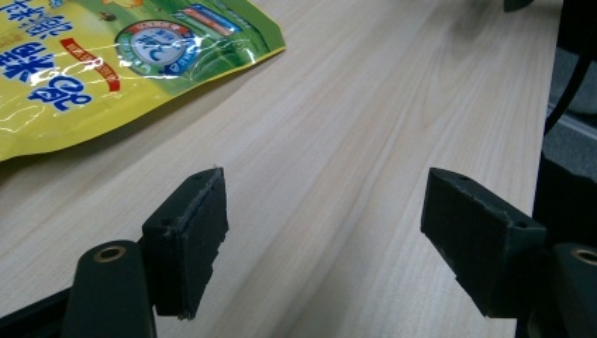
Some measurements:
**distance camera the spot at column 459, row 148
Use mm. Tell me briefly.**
The spot at column 459, row 148 sits 181 millimetres from the camera.

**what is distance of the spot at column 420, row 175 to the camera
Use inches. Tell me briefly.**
The distance from the camera to the spot at column 420, row 175 is 6.6 inches.

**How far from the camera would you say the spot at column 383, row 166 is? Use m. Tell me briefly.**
The z-distance from the camera to the spot at column 383, row 166 is 0.167 metres.

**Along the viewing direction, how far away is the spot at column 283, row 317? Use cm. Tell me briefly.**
The spot at column 283, row 317 has a depth from the camera of 12.1 centimetres.

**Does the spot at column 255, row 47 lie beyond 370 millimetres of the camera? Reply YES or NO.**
NO

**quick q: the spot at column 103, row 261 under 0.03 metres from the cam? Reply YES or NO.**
NO

